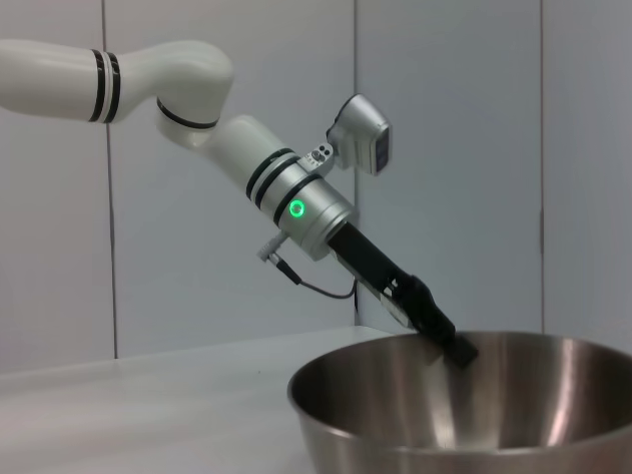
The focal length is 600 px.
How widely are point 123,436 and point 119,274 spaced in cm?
31.0

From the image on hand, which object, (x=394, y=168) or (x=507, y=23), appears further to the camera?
(x=394, y=168)

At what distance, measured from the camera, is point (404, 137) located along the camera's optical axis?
0.921m

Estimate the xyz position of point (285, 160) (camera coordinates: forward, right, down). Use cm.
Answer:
(53.7, -2.7, -6.8)

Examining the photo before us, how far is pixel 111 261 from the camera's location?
0.843 m

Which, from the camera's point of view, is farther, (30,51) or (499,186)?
(499,186)

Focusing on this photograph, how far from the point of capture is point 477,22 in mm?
781

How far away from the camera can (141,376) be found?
77.5 cm

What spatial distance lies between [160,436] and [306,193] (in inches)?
10.75

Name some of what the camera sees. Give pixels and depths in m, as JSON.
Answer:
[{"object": "green round light", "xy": [294, 207], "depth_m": 0.525}]

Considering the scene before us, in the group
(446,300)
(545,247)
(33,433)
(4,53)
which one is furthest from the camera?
(446,300)

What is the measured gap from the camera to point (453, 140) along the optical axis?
0.831 meters

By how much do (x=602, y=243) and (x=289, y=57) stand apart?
544 mm

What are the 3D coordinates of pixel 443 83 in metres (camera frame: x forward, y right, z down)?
(0.841, 0.176, -0.212)

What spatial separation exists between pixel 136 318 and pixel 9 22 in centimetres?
41.4

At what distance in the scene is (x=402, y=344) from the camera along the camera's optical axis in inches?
20.36

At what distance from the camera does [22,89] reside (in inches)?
18.58

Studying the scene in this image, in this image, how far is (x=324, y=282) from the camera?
1.008 meters
